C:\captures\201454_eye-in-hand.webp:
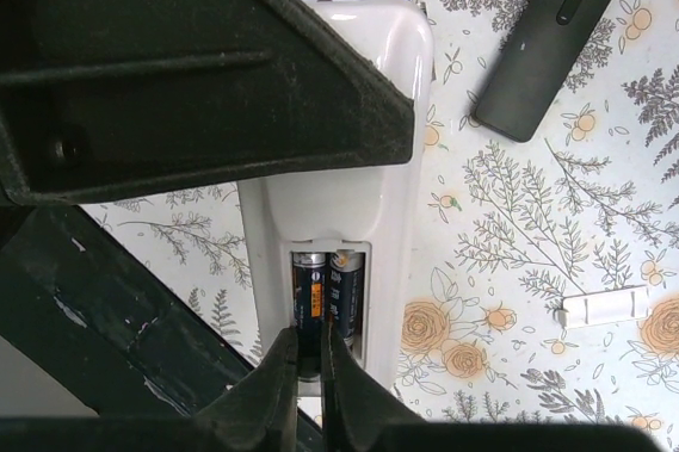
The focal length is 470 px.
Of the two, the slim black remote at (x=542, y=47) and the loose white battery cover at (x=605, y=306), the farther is the loose white battery cover.
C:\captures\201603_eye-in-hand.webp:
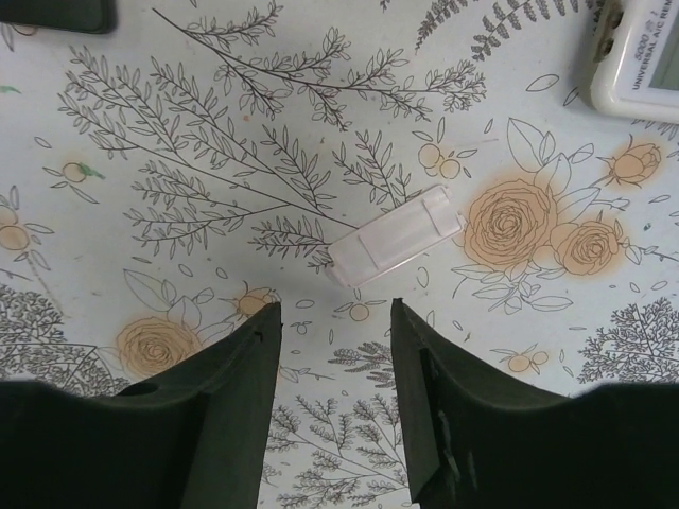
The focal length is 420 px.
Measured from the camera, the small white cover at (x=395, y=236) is 178 millimetres away.
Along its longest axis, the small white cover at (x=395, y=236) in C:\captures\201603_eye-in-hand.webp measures 58 millimetres.
